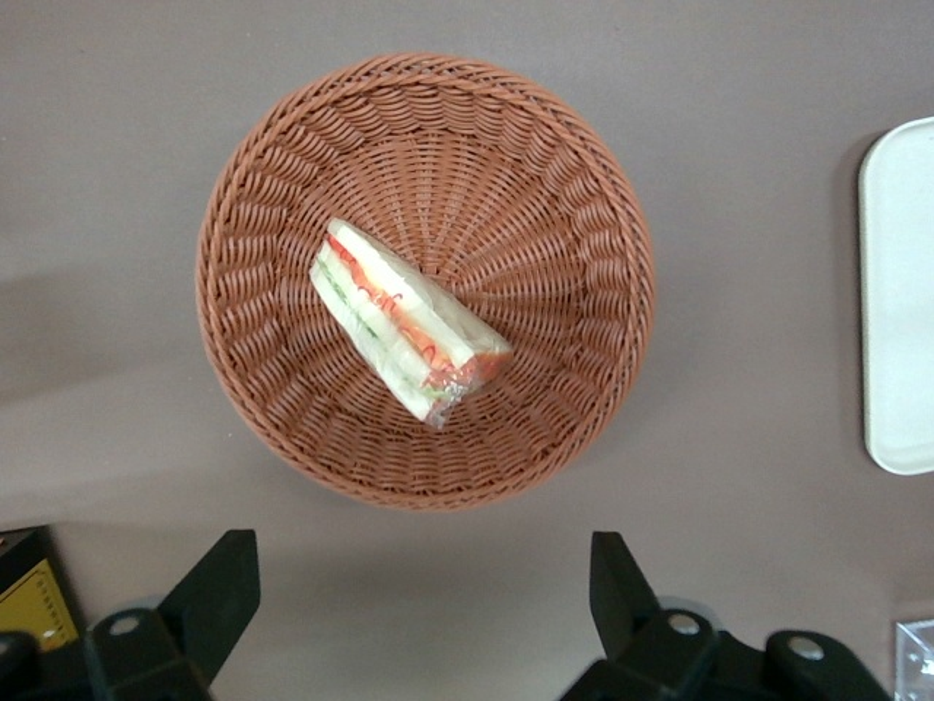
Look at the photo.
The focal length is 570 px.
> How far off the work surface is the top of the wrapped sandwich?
132 mm
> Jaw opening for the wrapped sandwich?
58 mm
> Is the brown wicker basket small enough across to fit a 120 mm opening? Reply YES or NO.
NO
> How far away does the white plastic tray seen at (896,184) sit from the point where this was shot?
395 mm
